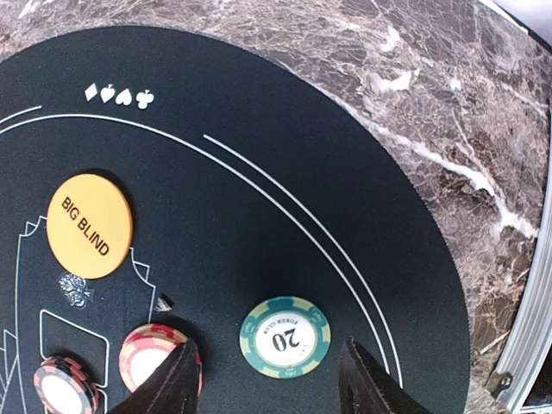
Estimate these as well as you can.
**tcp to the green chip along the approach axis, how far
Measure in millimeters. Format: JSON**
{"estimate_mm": 24}

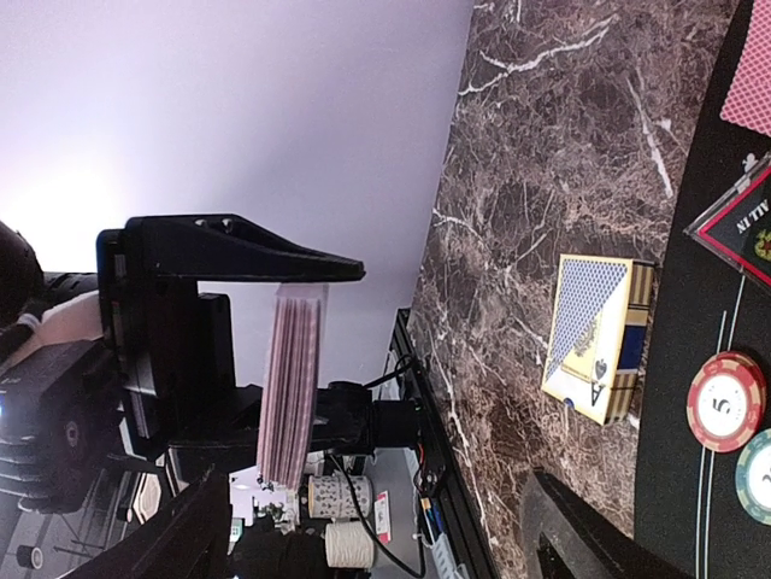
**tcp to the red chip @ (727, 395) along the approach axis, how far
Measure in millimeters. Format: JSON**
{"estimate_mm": 32}

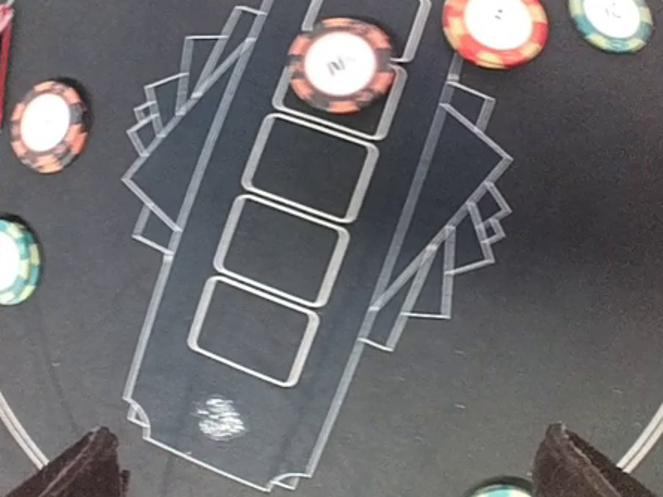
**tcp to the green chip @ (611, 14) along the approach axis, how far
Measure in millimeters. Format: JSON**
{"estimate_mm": 153}

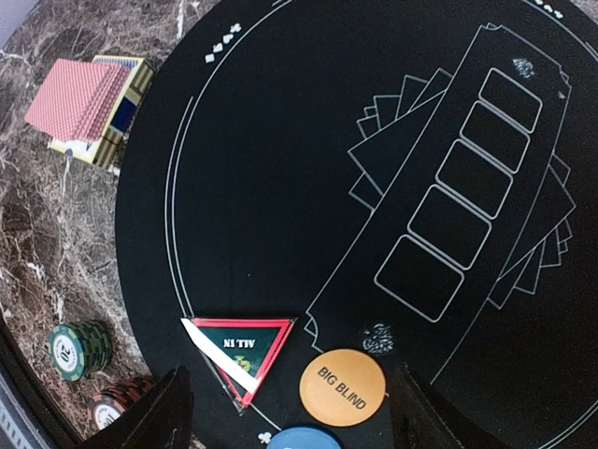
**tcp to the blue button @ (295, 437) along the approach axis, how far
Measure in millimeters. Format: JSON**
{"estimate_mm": 32}

